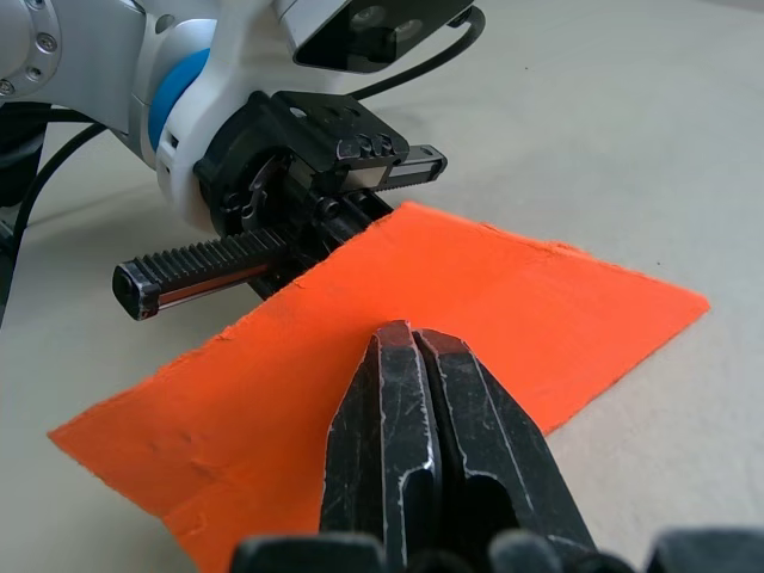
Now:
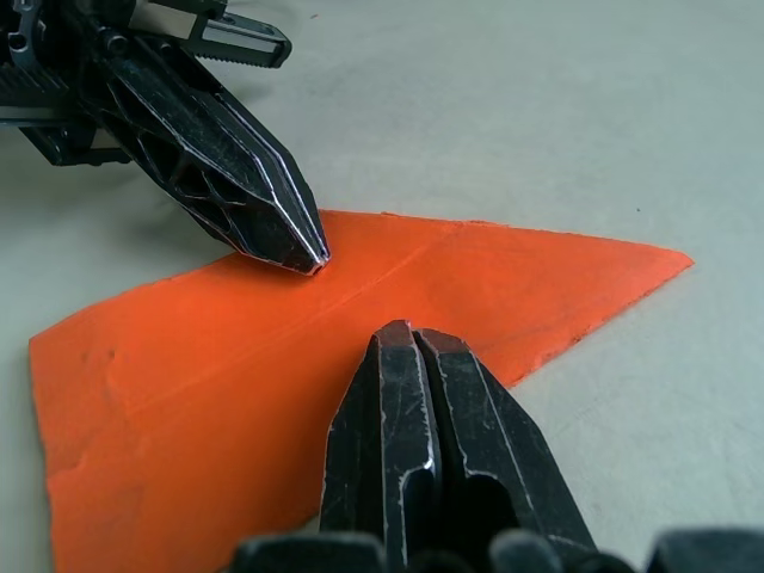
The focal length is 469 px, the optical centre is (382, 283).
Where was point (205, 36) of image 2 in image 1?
[388, 177]
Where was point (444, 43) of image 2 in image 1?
[577, 141]
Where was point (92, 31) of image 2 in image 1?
[312, 201]
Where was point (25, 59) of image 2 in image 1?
[251, 222]
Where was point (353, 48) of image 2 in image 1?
[488, 153]
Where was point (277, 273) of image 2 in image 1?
hidden
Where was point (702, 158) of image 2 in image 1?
out of view
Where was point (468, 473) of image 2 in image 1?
on the gripper
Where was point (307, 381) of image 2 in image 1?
hidden
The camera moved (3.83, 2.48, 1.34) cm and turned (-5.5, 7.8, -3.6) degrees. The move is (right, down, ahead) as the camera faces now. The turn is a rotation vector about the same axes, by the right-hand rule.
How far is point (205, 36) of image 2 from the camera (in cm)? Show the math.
Same point in image 1: (388, 177)
Lens distortion: small
Without the rotation = (388, 177) rotated by (5.5, -7.8, 3.6) degrees = (331, 126)
Parallax in x = 331 - 205 = 126 px
Pixels from centre = 331 - 382 = -51 px
Depth = (focal length × move right - pixels from centre × move ahead) / parallax = (469 × 3.83 - (-51) × 1.34) / 126 = (1796.27 - (-68.34)) / 126 = 1864.61 / 126 = 14.8 cm
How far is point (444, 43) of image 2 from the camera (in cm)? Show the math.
Same point in image 1: (577, 141)
Lens distortion: small
Without the rotation = (577, 141) rotated by (5.5, -7.8, 3.6) degrees = (520, 109)
Parallax in x = 520 - 444 = 76 px
Pixels from centre = 520 - 382 = 138 px
Depth = (focal length × move right - pixels from centre × move ahead) / parallax = (469 × 3.83 - 138 × 1.34) / 76 = (1796.27 - 184.92) / 76 = 1611.35 / 76 = 21.2 cm
